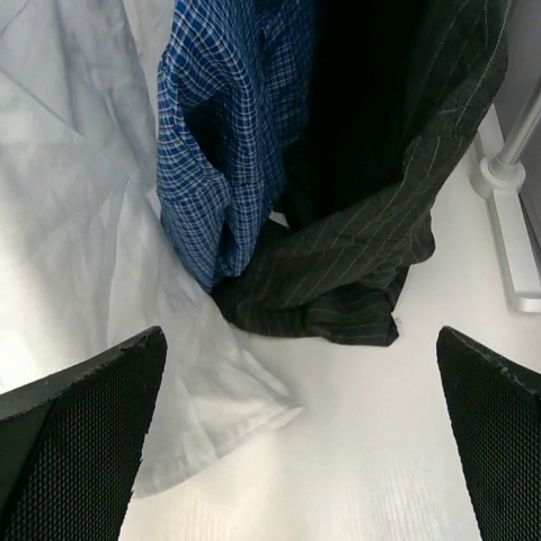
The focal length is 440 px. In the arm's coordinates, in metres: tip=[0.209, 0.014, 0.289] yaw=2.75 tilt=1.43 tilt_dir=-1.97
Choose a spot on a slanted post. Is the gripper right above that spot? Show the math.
Slanted post: at (540, 97)
Going straight down, the gripper lands at: (301, 466)
Gap right in the image ≈ 0.239 m
Gap up in the image ≈ 0.319 m
Image right, in the arm's axes = (cos(yaw), sin(yaw)) = (cos(2.75), sin(2.75)) = (-0.924, 0.382)
Image up, in the arm's axes = (-sin(yaw), cos(yaw)) = (-0.382, -0.924)
Move = gap right × image right + gap up × image up = 0.239 × (-0.924, 0.382) + 0.319 × (-0.382, -0.924) = (-0.343, -0.203) m
Goal = tip + move = (0.209, 0.014) + (-0.343, -0.203) = (-0.134, -0.189) m
Length of the move = √((-0.343)² + (-0.203)²) = 0.399 m
Lined up (within 0.02 m)? 0.399 ≥ 0.02, so no
